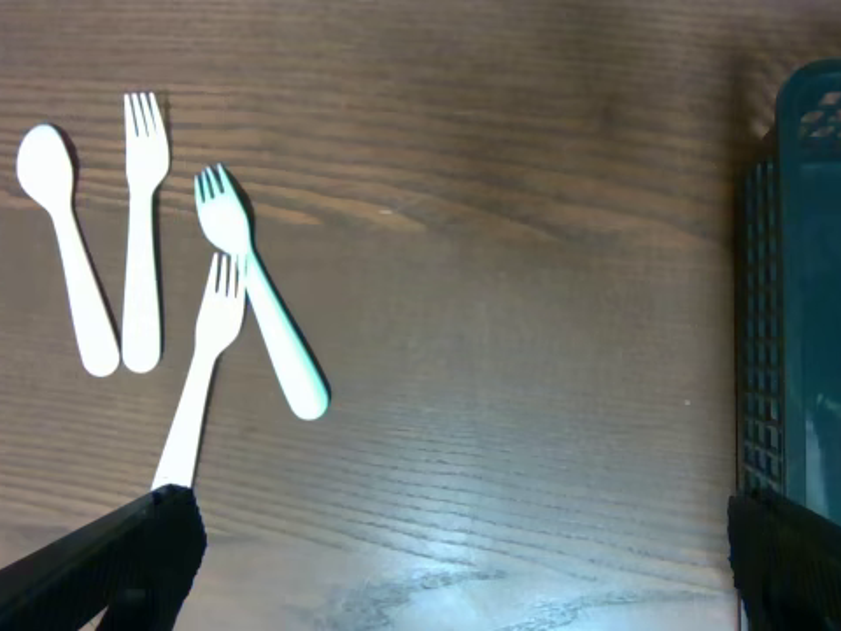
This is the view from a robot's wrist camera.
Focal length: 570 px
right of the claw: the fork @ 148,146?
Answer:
No
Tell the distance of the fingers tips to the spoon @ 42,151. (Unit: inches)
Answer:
15.0 in
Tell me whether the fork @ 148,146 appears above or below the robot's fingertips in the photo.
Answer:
Above
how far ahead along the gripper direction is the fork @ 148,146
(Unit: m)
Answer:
0.280 m
